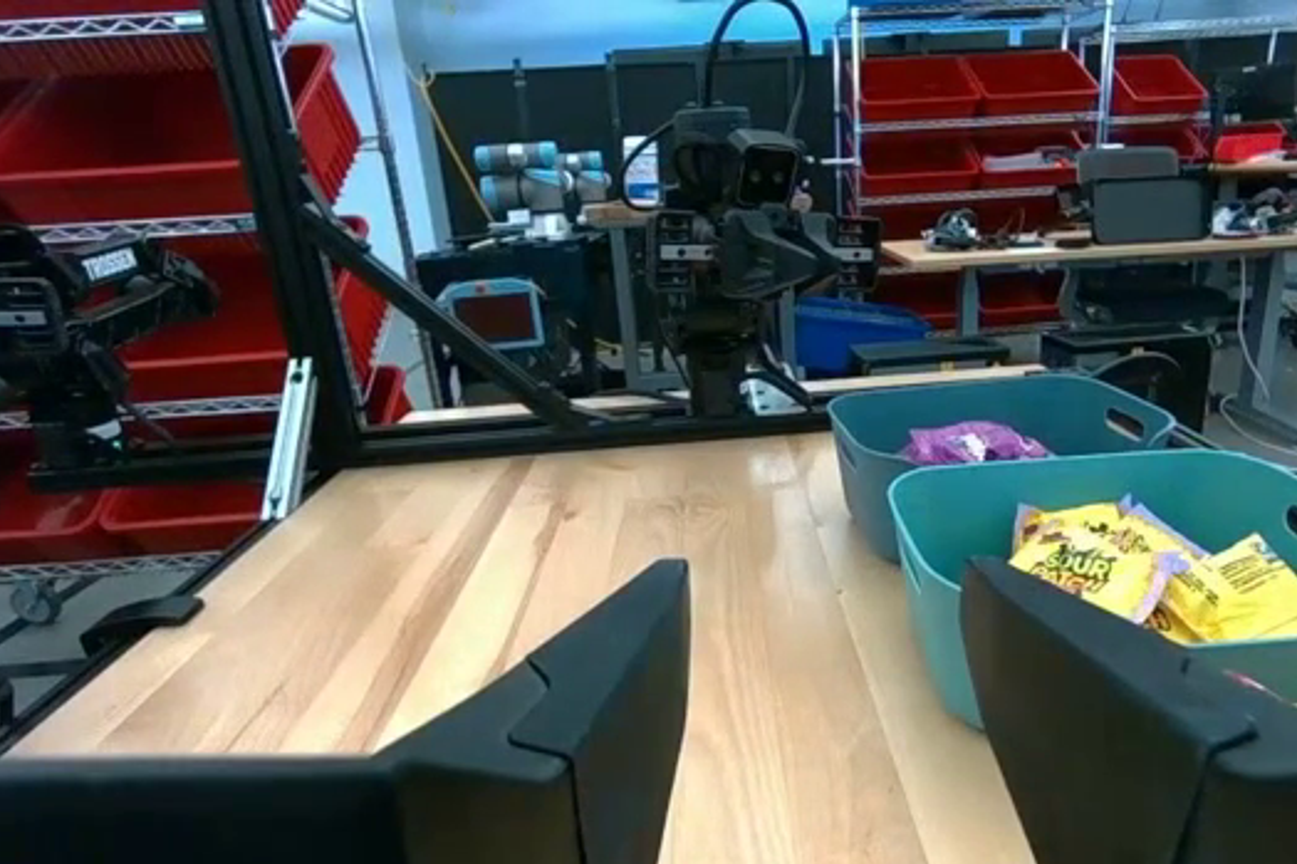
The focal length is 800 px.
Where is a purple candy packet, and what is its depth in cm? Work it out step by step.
Location: (976, 441)
Opposite edges: (906, 447), (1025, 438)
Size in the image = sqrt((1025 - 906)^2 + (447 - 438)^2) = 119 px
True size: about 7.8 cm
Depth = focal length * true size / size in the image = 800 * 7.8 / 119 = 52.4 cm
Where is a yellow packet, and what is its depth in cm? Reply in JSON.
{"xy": [1273, 610], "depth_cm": 35.4}
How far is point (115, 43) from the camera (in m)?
1.43
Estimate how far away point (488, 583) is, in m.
0.52
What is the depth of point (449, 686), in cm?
41.1
